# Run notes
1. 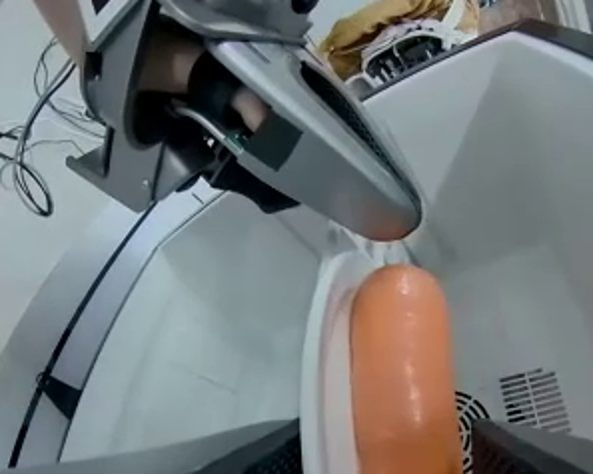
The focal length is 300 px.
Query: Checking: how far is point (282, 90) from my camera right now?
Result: 0.106 m
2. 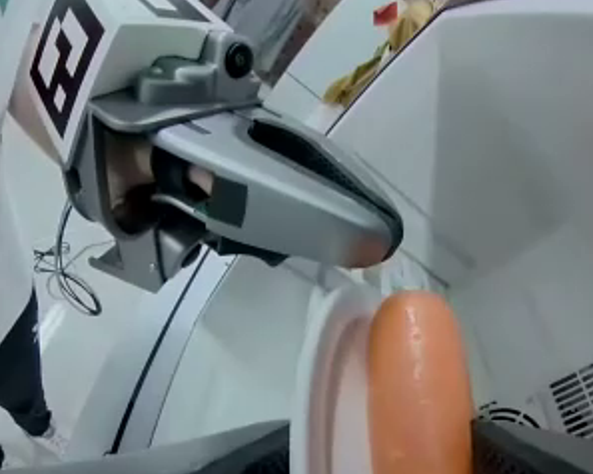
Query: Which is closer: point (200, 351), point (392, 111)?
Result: point (392, 111)
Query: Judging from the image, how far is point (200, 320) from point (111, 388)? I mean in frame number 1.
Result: 0.123 m
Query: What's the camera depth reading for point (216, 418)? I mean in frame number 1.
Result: 0.305 m
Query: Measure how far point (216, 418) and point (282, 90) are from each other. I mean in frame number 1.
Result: 0.329 m
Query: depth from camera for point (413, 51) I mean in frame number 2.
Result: 0.167 m
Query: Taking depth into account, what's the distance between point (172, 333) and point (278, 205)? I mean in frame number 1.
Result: 0.240 m
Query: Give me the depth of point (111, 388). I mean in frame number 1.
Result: 0.259 m
